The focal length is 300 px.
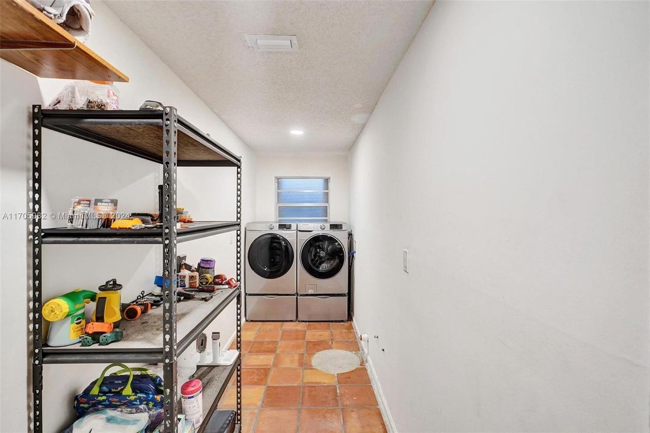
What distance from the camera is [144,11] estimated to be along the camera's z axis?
1.38 meters

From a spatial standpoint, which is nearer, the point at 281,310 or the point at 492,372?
the point at 492,372

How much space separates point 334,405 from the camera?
2.29m

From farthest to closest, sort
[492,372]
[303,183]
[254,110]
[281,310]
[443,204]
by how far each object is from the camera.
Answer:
[303,183] → [281,310] → [254,110] → [443,204] → [492,372]

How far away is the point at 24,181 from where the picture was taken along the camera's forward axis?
0.98m

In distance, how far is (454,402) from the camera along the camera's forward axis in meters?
1.14

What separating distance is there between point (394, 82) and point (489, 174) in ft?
4.33

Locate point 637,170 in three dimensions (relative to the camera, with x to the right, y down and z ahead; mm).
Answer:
(524, -77, 507)

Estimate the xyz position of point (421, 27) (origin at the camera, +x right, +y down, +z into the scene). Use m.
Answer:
(0.48, -0.94, 1.50)

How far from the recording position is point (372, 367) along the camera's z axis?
267 cm

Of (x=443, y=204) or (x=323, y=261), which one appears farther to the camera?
(x=323, y=261)

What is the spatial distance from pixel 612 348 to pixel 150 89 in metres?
2.15

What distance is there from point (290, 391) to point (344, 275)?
180 cm

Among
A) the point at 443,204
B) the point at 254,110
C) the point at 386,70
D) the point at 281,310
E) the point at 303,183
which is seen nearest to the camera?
the point at 443,204

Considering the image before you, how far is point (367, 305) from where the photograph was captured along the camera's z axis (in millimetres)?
3029

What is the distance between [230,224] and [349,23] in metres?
1.19

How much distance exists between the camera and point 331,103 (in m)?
2.59

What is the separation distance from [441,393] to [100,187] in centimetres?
172

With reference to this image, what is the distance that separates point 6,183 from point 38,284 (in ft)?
1.09

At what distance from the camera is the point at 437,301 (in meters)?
1.30

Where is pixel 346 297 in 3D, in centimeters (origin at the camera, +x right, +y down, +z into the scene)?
(28, 109, 405)

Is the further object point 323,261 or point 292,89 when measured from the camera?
point 323,261

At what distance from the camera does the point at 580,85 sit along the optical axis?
605 mm
